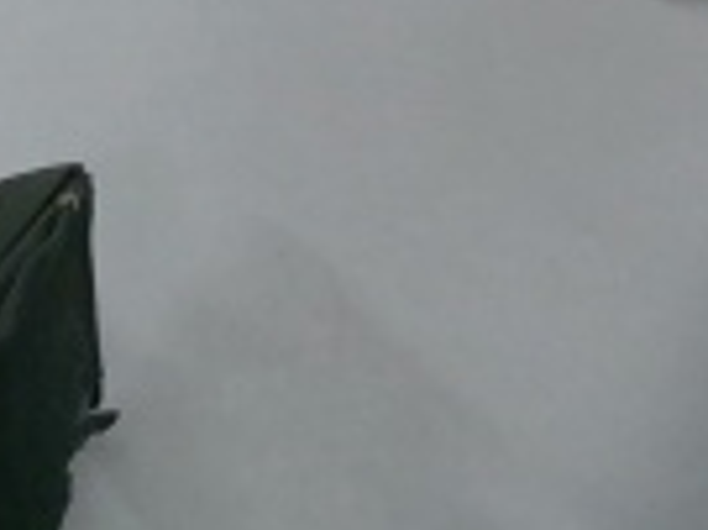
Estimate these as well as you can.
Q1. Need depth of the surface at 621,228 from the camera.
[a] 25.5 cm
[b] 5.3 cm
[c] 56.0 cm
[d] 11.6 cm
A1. [d]

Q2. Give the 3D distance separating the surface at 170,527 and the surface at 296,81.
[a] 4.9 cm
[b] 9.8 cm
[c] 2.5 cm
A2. [a]

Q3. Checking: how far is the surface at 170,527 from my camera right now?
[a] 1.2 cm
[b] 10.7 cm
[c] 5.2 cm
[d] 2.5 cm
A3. [b]

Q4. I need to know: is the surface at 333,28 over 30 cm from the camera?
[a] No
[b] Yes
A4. [a]

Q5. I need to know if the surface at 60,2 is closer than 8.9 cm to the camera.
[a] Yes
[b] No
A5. [b]

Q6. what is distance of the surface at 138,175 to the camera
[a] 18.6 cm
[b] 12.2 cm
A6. [b]

